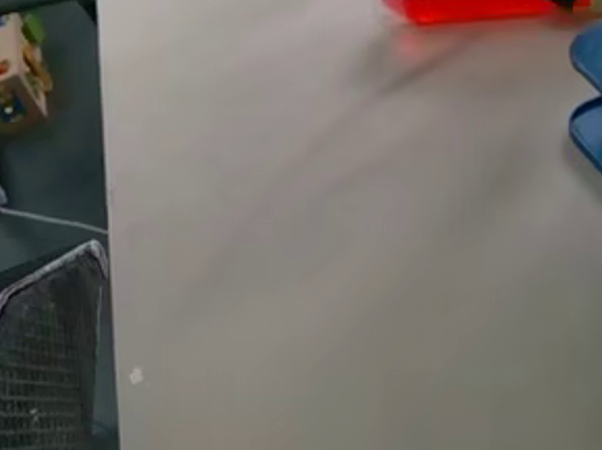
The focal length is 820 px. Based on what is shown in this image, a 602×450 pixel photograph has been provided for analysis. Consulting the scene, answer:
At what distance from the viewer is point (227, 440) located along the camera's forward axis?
0.282 m

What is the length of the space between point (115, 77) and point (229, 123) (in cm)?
8.6

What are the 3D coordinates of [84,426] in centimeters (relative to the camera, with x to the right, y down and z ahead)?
(-2.4, 2.2, 9.1)

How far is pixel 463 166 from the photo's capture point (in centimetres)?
34.4

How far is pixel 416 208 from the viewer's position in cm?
33.4

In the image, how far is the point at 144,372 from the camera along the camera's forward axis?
30.7 cm

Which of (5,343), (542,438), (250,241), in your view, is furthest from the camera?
(250,241)

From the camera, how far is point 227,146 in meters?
0.382

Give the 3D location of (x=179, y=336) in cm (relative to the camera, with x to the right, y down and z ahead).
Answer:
(-4.6, 4.3, 31.5)

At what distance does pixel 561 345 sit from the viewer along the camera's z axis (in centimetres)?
28.1

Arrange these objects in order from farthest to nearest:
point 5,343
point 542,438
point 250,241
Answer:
point 250,241 → point 542,438 → point 5,343

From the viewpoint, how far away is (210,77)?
0.420 meters

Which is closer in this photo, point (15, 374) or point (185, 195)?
point (15, 374)

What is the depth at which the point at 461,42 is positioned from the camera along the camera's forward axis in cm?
39.9

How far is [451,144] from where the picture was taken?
0.353 meters

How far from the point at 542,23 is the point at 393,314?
0.182m

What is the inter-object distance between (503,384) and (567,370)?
0.022 metres

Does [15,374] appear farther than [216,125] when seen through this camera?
No

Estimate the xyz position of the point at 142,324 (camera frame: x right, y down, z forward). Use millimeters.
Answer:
(-62, 39, 323)

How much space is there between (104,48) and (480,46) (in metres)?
0.210

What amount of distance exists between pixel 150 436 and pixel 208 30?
0.244 metres

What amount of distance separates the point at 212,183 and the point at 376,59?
0.106 m

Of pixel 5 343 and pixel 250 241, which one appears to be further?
pixel 250 241
